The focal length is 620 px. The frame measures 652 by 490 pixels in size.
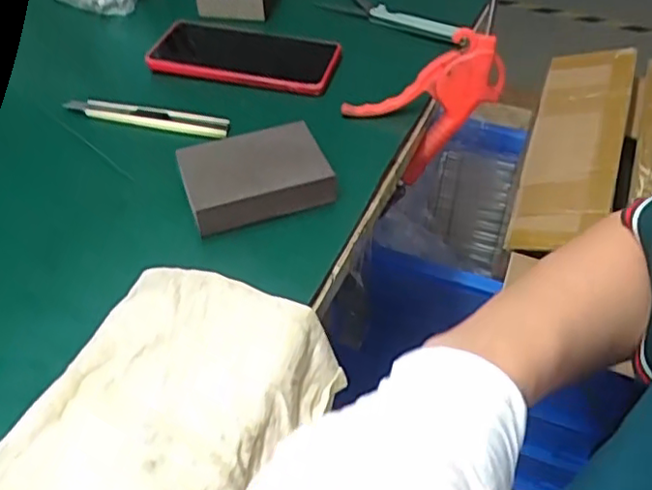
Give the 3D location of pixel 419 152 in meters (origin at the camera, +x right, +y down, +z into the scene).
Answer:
(0.075, -0.074, 0.499)

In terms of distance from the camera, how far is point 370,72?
626 millimetres

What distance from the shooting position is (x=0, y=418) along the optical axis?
0.321 metres

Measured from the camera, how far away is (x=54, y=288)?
385 mm

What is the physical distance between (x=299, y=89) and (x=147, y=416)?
0.968ft

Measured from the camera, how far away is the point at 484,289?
678mm

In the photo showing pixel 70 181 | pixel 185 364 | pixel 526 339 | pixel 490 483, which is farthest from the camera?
pixel 70 181

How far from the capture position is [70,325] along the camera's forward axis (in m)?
0.368

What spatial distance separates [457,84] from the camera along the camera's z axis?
463mm

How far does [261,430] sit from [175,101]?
32.9cm

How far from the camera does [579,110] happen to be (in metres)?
0.709

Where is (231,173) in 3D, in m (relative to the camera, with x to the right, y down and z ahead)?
(-0.060, -0.045, 0.398)

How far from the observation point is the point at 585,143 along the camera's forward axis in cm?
71.7

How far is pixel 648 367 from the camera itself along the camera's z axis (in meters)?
0.321

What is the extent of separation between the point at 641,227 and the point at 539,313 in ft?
0.282

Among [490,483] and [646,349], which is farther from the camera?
[646,349]

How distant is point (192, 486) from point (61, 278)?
6.75 inches

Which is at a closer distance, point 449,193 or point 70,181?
point 70,181

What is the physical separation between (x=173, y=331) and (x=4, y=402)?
94mm

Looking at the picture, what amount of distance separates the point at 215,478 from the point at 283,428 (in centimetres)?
4.7

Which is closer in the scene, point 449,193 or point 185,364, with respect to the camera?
point 185,364

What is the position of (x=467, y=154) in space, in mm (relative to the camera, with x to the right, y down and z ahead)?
(185, -118, 815)

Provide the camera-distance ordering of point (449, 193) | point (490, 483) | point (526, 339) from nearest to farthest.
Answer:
point (490, 483)
point (526, 339)
point (449, 193)
